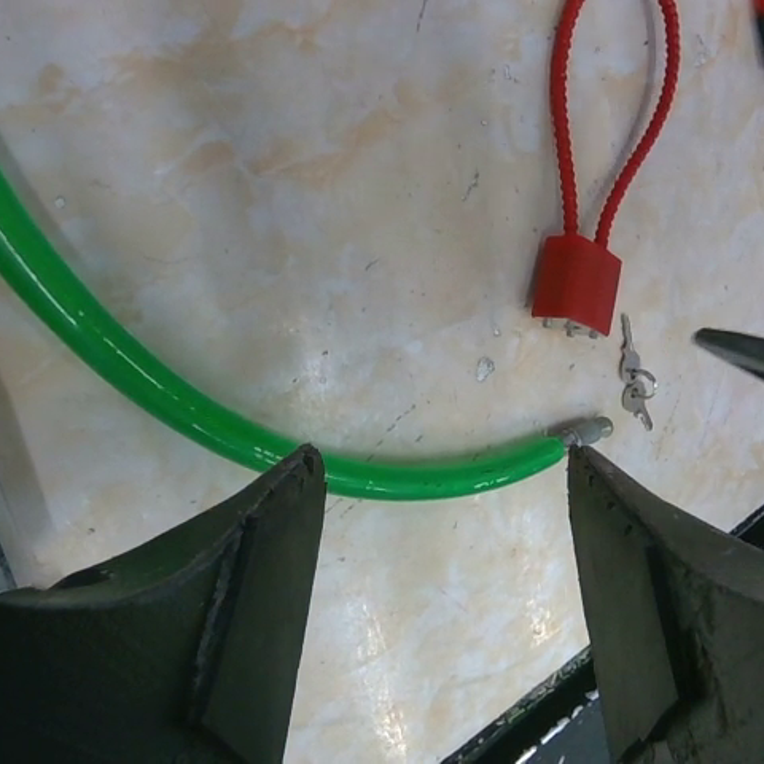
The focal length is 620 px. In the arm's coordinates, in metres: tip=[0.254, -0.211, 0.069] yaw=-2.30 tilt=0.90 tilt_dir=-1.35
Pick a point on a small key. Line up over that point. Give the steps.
Small key: at (632, 401)
Going straight down, the gripper lands at: (339, 416)
Offset right in the image ≈ 0.151 m
Offset up in the image ≈ -0.016 m (as if seen from straight overhead; perspective puts the point's pixel above the landing spot)
Image right, in the arm's axes = (cos(yaw), sin(yaw)) = (cos(-2.30), sin(-2.30)) = (-0.666, -0.746)
Image up, in the arm's axes = (-sin(yaw), cos(yaw)) = (0.746, -0.666)
Move = offset right · image right + offset up · image up = 0.151 · (-0.666, -0.746) + (-0.016) · (0.746, -0.666) = (-0.113, -0.102) m
Target = tip + move = (0.254, -0.211) + (-0.113, -0.102) = (0.141, -0.313) m
Distance to move = √((-0.113)² + (-0.102)²) = 0.152 m
Lined up before the move (within 0.02 m)? 0.152 ≥ 0.02, so no
